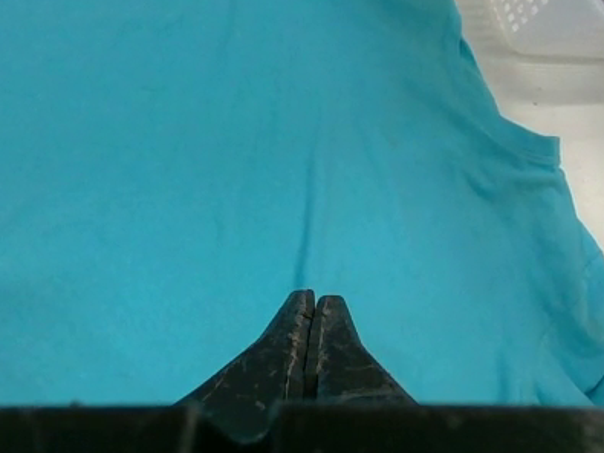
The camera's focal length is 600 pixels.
(1) How far does point (349, 413) lie from the point of view of this shot? (Unit: cm)
Solution: around 3.4cm
(2) How far is point (242, 288) located from point (540, 35)? (Unit: cm)
Solution: around 36.6cm
(3) Work out how far point (384, 48) is from the camera's viewpoint. (Unit: cm)
Solution: around 45.6cm
(4) Report the depth value at point (404, 170). (Unit: cm)
Solution: around 42.6cm
